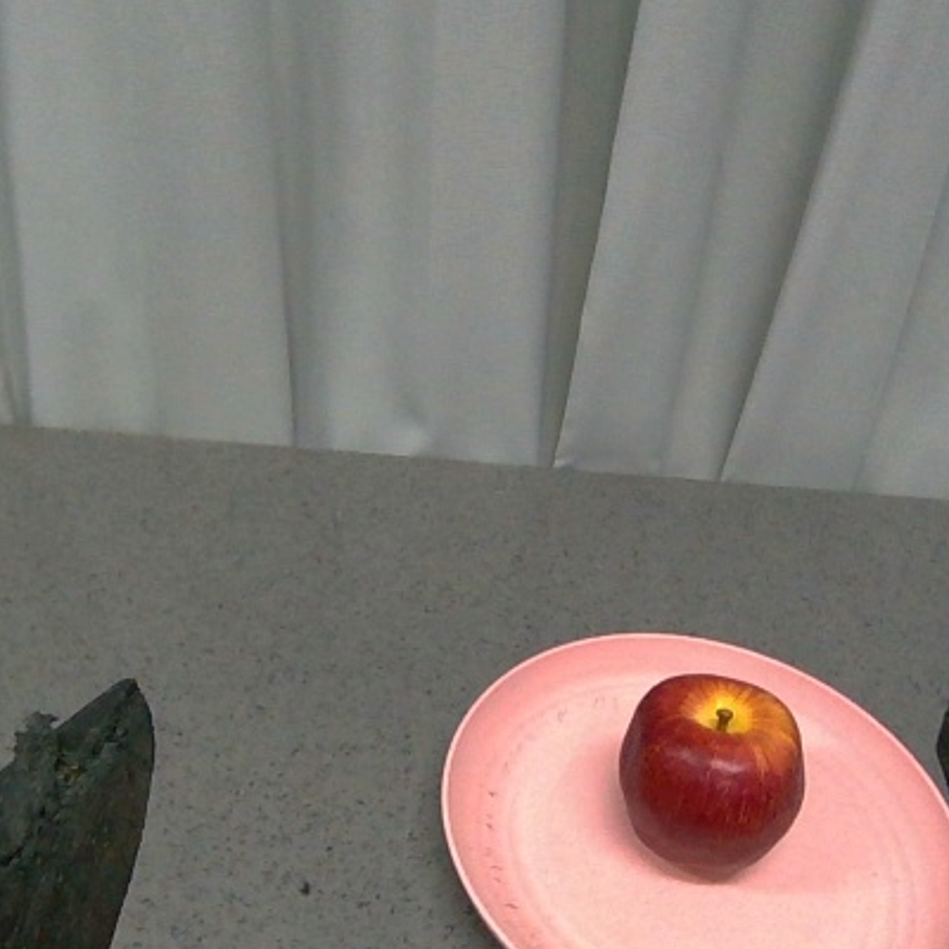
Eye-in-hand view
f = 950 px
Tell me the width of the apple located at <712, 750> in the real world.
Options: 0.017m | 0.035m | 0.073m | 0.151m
0.073m

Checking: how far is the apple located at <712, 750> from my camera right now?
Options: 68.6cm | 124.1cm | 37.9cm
37.9cm

